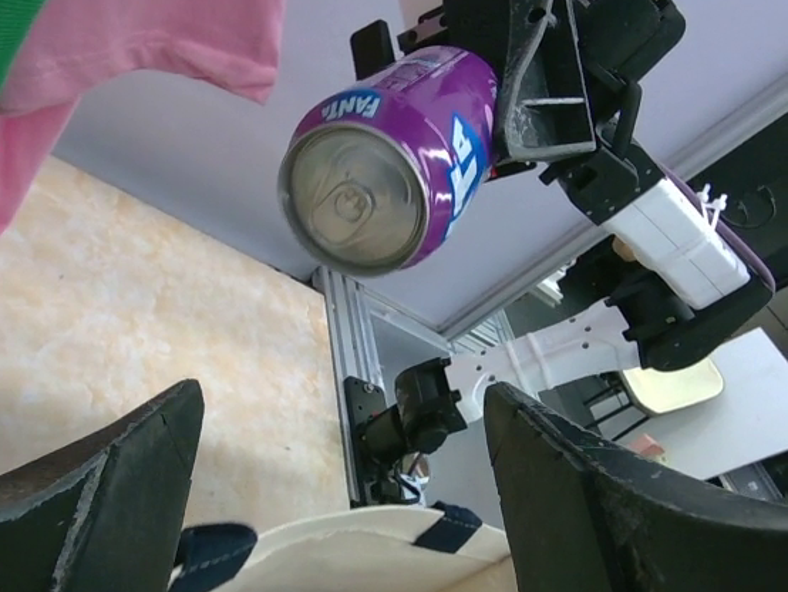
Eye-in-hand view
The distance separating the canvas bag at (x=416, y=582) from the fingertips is 27.9 centimetres.
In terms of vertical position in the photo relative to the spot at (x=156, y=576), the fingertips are further up.
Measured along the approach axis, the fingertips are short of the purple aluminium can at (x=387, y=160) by 7.0 centimetres.
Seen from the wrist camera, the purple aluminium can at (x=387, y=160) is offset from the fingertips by 1.3 centimetres to the right.
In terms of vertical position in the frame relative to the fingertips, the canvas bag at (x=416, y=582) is further down.
